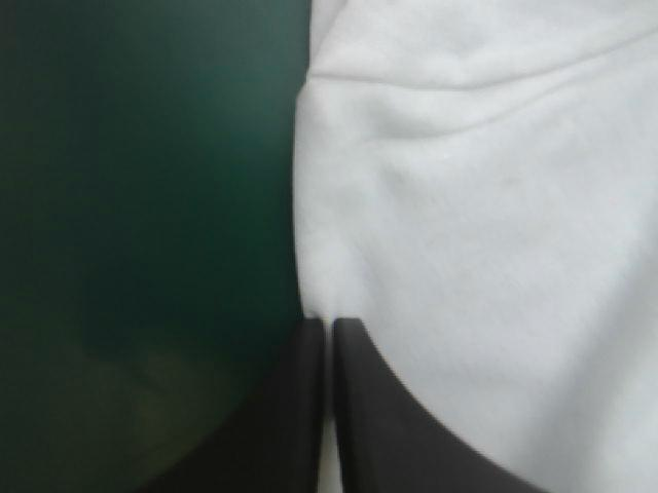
please estimate depth for point (324, 43)
A. 0.9 in
B. 2.6 in
C. 4.5 in
D. 1.5 in
C
Which object has the greater depth, point (326, 316) or point (318, 390)?
A. point (326, 316)
B. point (318, 390)
A
Point (217, 169): less than 2 in from camera?
A. Yes
B. No
B
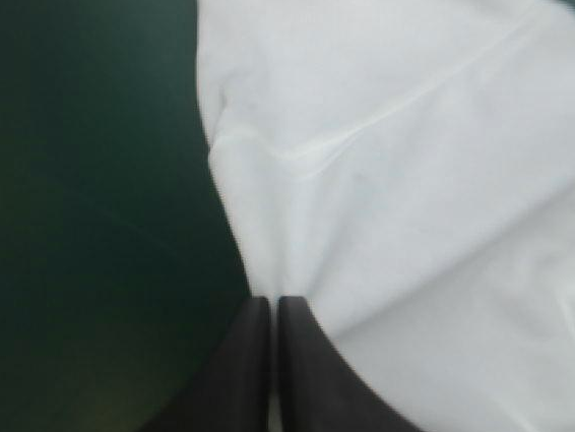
please estimate depth for point (352, 428)
A. 5.2 in
B. 10.0 in
C. 2.7 in
D. 1.4 in
C
Which object has the greater depth, point (165, 363) or point (240, 334)?
A. point (165, 363)
B. point (240, 334)
A
Point (175, 234): less than 6 in from camera?
A. No
B. Yes
A
